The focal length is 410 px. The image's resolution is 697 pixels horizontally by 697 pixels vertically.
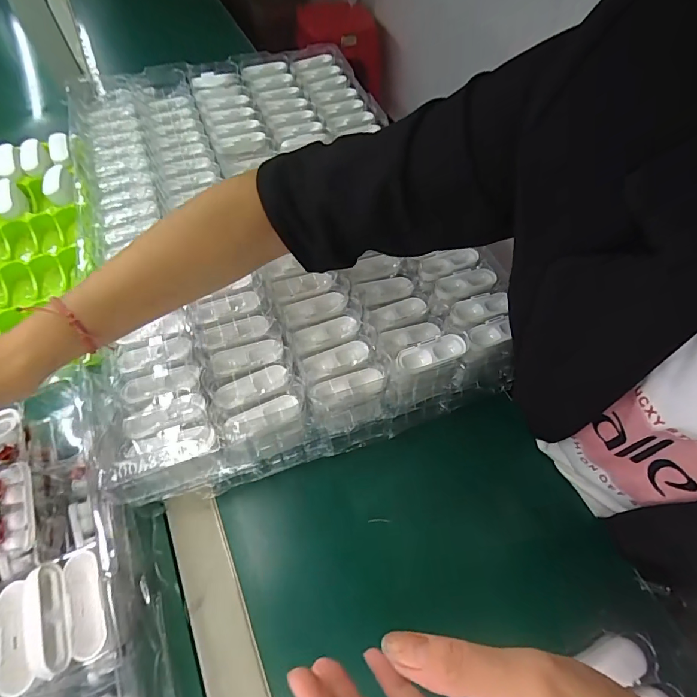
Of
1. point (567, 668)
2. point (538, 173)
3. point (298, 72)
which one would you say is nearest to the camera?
point (567, 668)

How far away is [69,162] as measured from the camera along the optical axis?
552 mm

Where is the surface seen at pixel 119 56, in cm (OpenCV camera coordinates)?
(-63.3, -80.7, 114.2)

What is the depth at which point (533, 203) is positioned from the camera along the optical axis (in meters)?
0.226

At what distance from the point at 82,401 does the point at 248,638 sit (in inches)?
9.12

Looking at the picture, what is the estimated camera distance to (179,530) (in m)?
0.352

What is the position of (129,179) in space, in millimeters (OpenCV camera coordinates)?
(-274, -211, 518)

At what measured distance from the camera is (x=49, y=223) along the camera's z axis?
1.757 feet

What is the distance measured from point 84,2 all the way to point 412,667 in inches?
56.05

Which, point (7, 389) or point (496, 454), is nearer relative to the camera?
point (7, 389)

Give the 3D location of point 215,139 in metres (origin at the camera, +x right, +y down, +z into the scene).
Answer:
(-0.171, -0.270, 0.534)

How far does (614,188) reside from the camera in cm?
21.9

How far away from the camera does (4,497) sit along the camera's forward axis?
300 millimetres

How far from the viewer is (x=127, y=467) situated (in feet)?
0.926

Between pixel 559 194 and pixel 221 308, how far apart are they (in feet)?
0.985

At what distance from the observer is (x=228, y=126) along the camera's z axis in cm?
55.1

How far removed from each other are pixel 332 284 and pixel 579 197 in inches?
9.50

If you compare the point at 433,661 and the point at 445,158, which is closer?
the point at 433,661

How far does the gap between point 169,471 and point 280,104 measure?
0.524 m

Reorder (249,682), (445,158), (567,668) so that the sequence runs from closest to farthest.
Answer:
(567,668) < (445,158) < (249,682)

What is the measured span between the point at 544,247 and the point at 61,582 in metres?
0.382

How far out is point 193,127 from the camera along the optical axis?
1.865 feet
